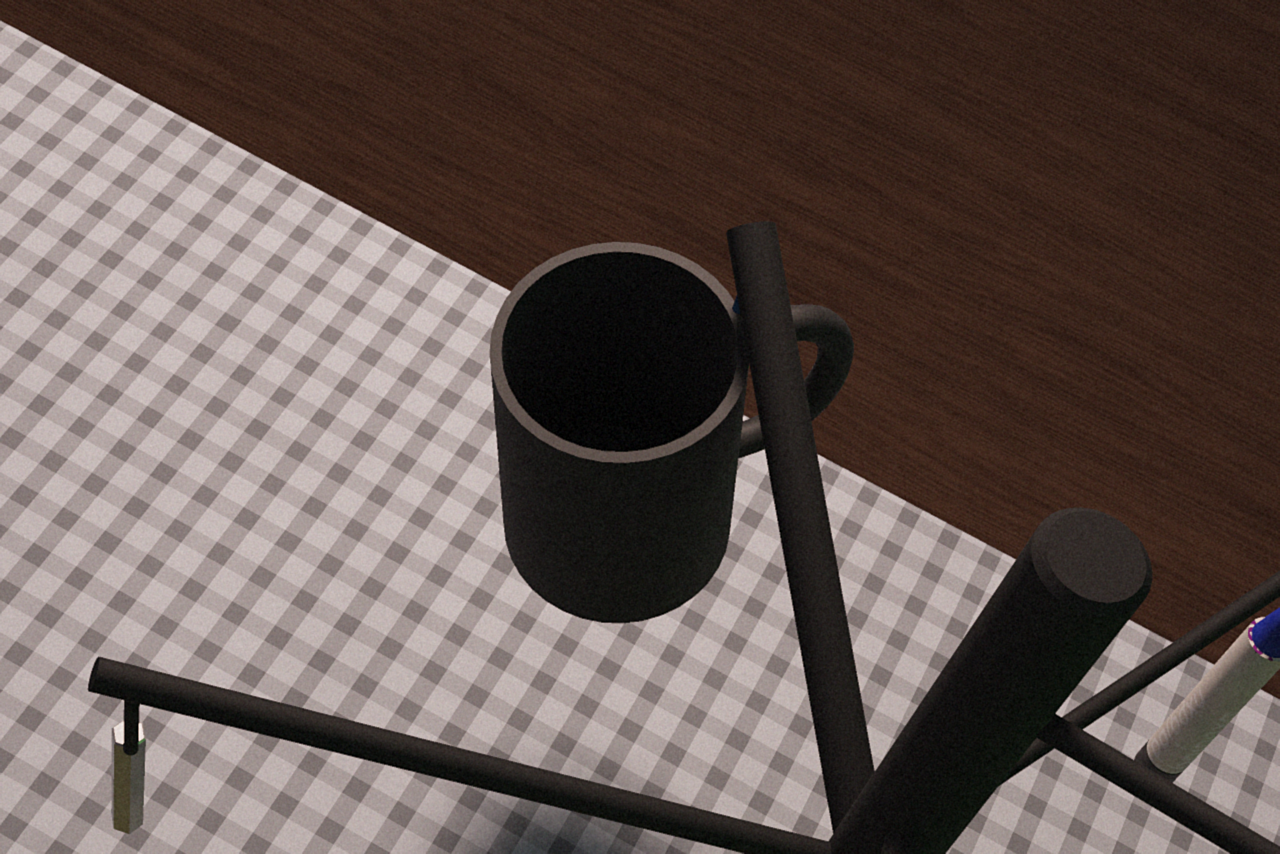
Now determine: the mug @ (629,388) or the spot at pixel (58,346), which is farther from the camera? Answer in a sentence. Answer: The more distant is the spot at pixel (58,346).
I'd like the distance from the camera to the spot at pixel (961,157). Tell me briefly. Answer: Somewhere near 2098 mm.
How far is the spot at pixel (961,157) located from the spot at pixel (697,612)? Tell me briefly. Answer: About 1406 mm apart.
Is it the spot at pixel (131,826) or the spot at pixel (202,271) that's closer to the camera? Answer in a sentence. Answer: The spot at pixel (131,826) is nearer.
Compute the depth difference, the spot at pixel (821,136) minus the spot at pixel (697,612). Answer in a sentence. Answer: That's about 1317 mm.
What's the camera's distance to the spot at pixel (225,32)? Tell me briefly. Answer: Close to 2000 mm.
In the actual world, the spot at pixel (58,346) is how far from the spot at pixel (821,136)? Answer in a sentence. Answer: It's about 1383 mm.
